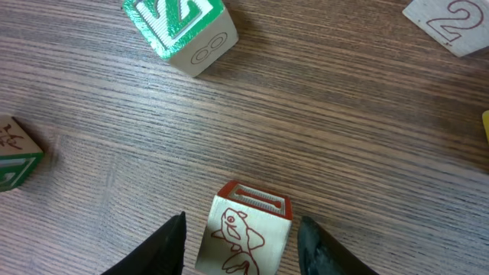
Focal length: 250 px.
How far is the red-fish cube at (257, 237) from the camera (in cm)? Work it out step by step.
Actual size: about 2.9 cm
Edge pixels: (207, 223), (285, 245)
Apparent size = sqrt((285 - 207)^2 + (245 - 223)^2) = 81 px
Depth = focal length * actual size / apparent size = 250 * 2.9 / 81 = 9.0 cm
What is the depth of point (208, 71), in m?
0.12
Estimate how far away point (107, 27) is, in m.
0.13
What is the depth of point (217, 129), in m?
0.12
